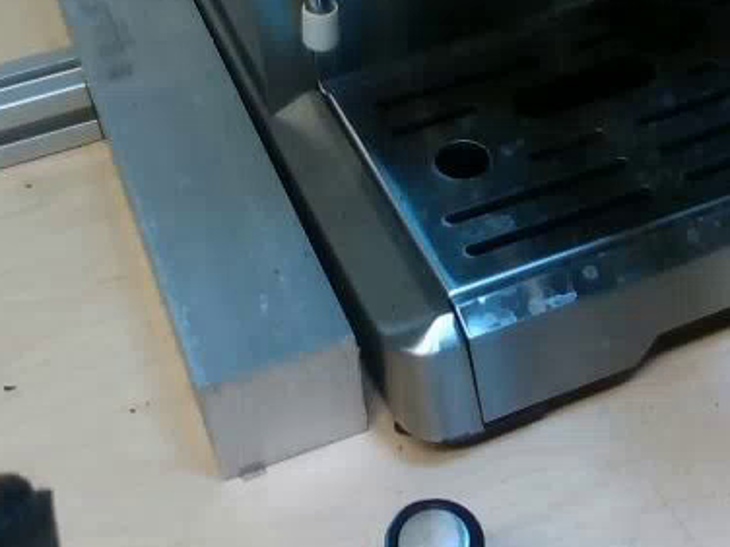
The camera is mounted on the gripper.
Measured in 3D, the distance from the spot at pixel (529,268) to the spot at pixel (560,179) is 4.2cm.
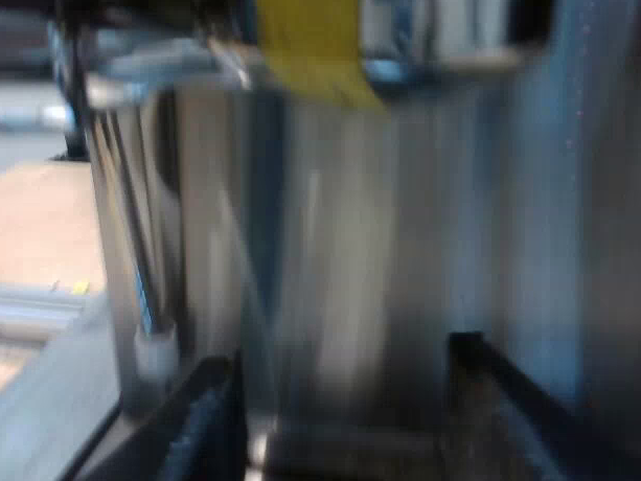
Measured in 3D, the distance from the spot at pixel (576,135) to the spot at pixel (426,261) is 6.1cm.
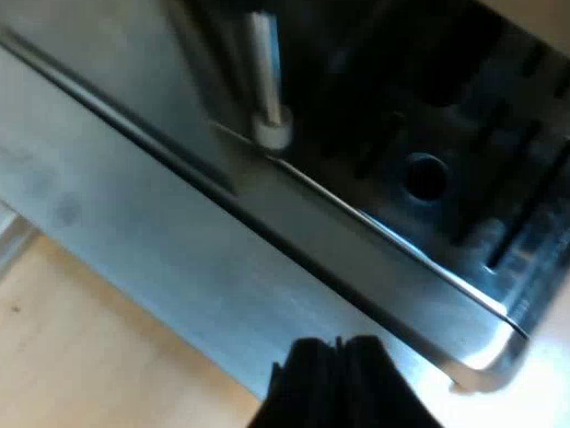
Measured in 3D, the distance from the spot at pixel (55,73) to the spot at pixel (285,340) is 14.4cm.
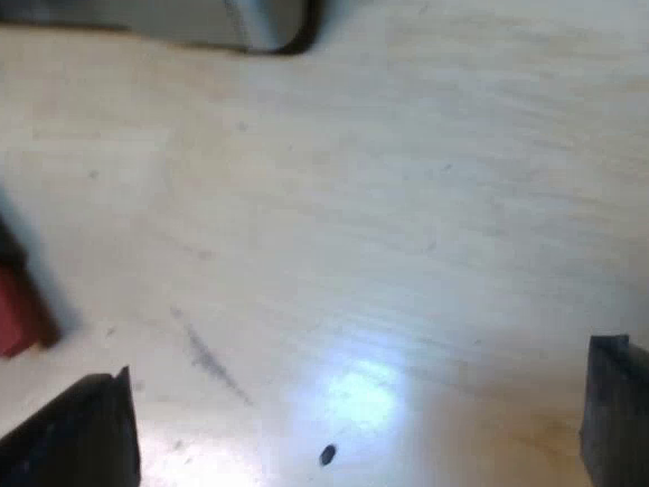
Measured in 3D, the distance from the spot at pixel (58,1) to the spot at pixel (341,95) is 14.9cm.
